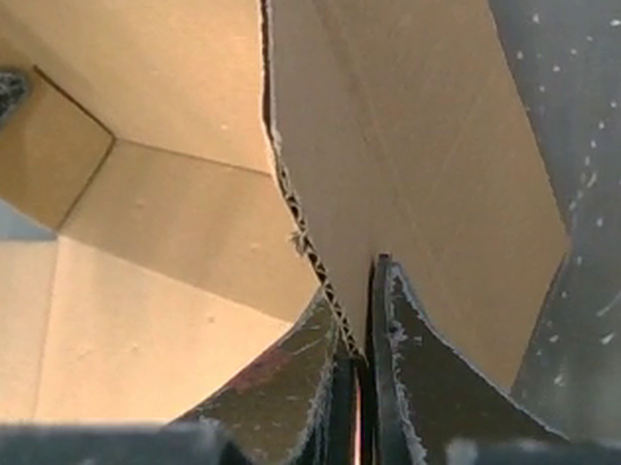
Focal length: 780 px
Assess if pixel x=16, y=18 is at a larger distance from the camera than pixel x=296, y=341. Format: JSON
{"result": true}

Estimate the distance between the camera and pixel x=531, y=205. In centimetres, please. Format: JSON
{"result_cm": 22.7}

am i right that pixel x=389, y=188 is further from camera than pixel x=334, y=385
Format: JSON
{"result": true}

How much is the distance from pixel x=389, y=188 to pixel x=16, y=18 (centimetres)? Format: JSON
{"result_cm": 23.4}

